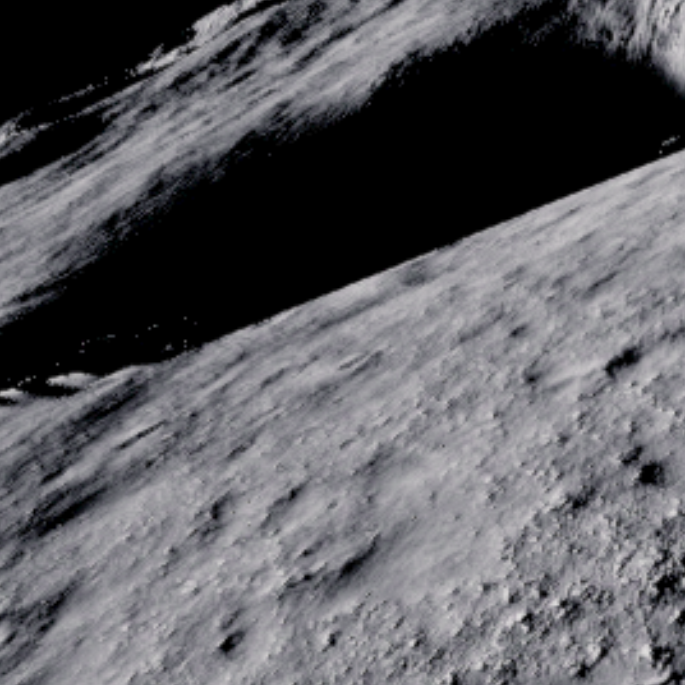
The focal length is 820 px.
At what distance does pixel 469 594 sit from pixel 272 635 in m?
1.88

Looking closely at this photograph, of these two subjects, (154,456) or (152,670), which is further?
(154,456)

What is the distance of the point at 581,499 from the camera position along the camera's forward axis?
286 inches

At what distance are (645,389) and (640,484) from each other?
1.64 m

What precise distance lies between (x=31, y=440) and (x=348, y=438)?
8271mm

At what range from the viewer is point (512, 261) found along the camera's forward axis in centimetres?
1377

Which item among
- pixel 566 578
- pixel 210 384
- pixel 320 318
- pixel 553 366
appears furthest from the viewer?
pixel 320 318

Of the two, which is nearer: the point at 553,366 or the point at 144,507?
the point at 553,366

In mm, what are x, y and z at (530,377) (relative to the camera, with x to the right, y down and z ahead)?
(2206, 468, 9808)

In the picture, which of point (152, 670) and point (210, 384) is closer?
point (152, 670)

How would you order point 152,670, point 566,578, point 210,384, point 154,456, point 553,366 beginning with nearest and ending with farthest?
point 566,578 → point 152,670 → point 553,366 → point 154,456 → point 210,384

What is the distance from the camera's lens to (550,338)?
10529mm

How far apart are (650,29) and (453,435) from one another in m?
86.0

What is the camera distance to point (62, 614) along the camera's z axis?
906 centimetres

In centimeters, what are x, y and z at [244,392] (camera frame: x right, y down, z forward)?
(-161, 87, 1325)

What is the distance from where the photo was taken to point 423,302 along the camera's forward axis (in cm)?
1372

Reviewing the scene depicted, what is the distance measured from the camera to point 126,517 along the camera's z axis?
1077 cm

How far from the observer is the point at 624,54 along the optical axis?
85.6 metres

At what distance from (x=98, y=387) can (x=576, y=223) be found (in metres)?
10.3

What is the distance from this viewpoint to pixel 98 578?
951 cm

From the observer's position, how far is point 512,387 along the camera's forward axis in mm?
9749

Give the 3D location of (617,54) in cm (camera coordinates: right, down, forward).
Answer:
(2658, -2711, 8629)

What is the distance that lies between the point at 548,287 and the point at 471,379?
8.13 feet
